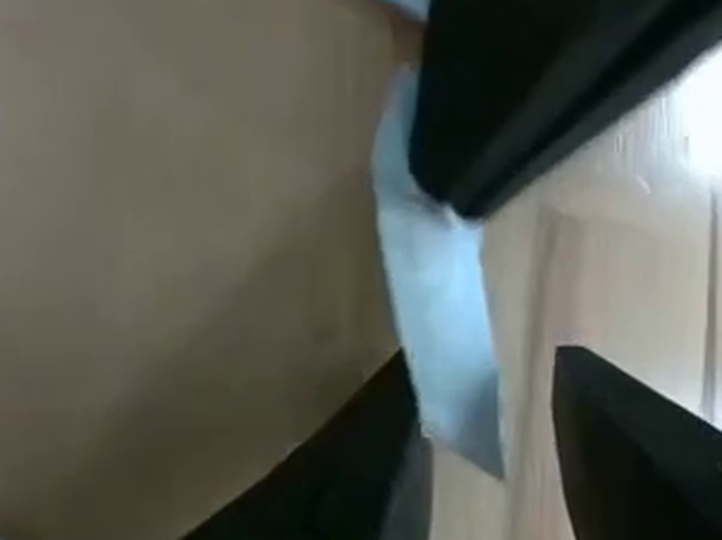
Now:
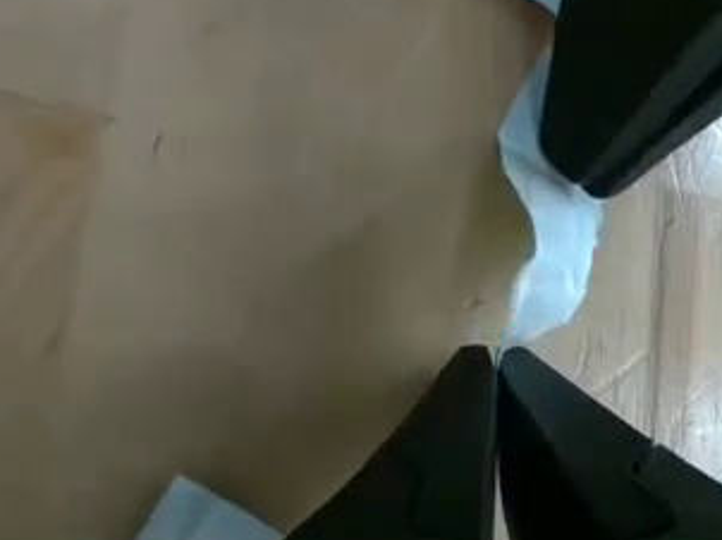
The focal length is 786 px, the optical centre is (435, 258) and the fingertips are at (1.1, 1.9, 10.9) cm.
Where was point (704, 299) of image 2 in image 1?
[584, 321]
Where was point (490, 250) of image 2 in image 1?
[346, 276]
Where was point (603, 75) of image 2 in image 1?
[463, 91]
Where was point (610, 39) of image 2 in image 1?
[469, 53]
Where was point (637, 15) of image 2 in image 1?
[492, 29]
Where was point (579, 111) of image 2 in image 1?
[448, 128]
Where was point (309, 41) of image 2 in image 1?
[143, 48]
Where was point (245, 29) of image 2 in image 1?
[66, 34]
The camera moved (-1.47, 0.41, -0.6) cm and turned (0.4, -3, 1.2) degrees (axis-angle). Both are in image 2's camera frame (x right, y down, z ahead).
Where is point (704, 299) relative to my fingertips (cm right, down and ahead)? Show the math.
In image 1: (584, 321)
Lens distortion: small
Without the rotation = (584, 321) rotated by (-0.4, 3, -1.2) degrees = (629, 324)
Shift in x = 629 − 704 = -75 px
Pixels from centre = 629 − 435 = 194 px
Depth = (focal length × move right − pixels from centre × move ahead) ÷ shift = (786 × (-1.47) − 194 × (-0.6)) ÷ (-75) = (-1155.42 − (-116.4)) ÷ (-75) = -1039.02 ÷ (-75) = 13.9 cm
Right of the camera = (x − centre x) × depth ÷ focal length = (704 − 435) × 13.9 ÷ 786 = 4.8 cm
Down from the camera = (y − centre y) × depth ÷ focal length = (299 − 258) × 13.9 ÷ 786 = 0.7 cm
Offset = (right, down, depth) − fingertips = (4.8, 0.7, 13.9) − (1.1, 1.9, 10.9) = (3.7, -1.2, 3.0) cm
Between the fingers? no
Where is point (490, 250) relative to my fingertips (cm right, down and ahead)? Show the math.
In image 1: (346, 276)
Lens distortion: small
Without the rotation = (346, 276) rotated by (-0.4, 3, -1.2) degrees = (388, 283)
Shift in x = 388 − 490 = -102 px
Pixels from centre = 388 − 435 = -47 px
Depth = (focal length × move right − pixels from centre × move ahead) ÷ shift = (786 × (-1.47) − (-47) × (-0.6)) ÷ (-102) = (-1155.42 − 28.2) ÷ (-102) = -1183.62 ÷ (-102) = 11.6 cm
Right of the camera = (x − centre x) × depth ÷ focal length = (490 − 435) × 11.6 ÷ 786 = 0.8 cm
Down from the camera = (y − centre y) × depth ÷ focal length = (250 − 258) × 11.6 ÷ 786 = -0.1 cm
Offset = (right, down, depth) − fingertips = (0.8, -0.1, 11.6) − (1.1, 1.9, 10.9) = (-0.3, -2.0, 0.7) cm
Between the fingers? maybe
